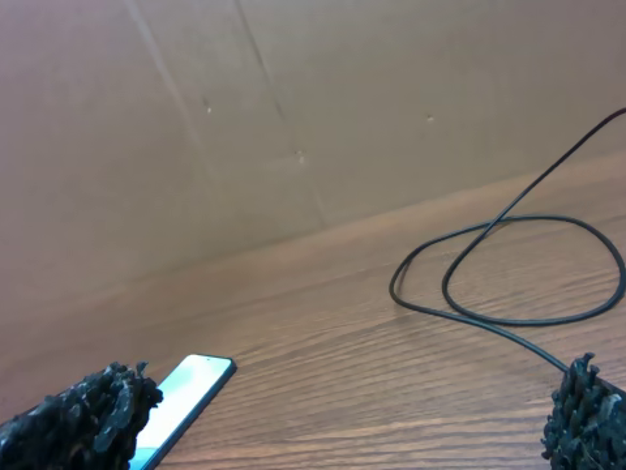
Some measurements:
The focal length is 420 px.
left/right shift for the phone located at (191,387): 159 millimeters left
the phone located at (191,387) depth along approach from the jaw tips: 236 millimeters
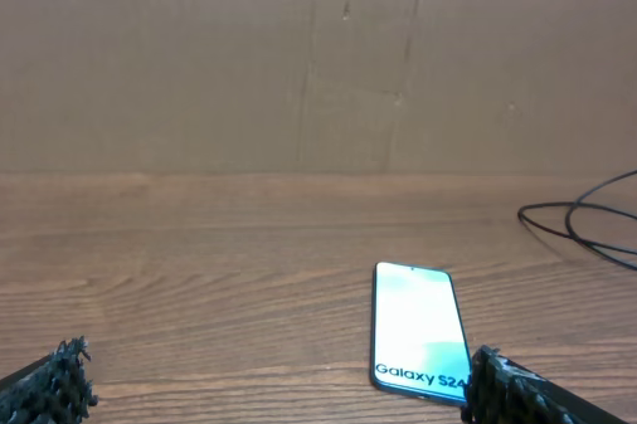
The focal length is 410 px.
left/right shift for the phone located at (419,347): 109 millimeters right
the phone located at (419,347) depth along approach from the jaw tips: 176 millimeters
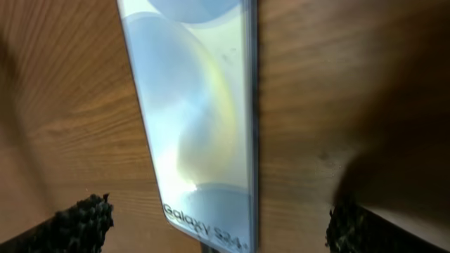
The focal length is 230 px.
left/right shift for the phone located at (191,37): 14 millimeters left
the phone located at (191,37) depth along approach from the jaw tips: 35 millimeters
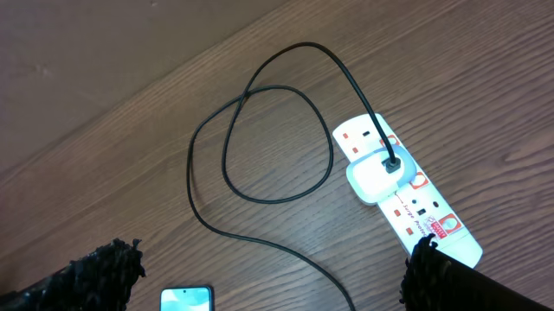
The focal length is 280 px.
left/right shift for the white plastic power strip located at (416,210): 154 millimeters right
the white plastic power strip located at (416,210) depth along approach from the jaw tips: 182 millimeters
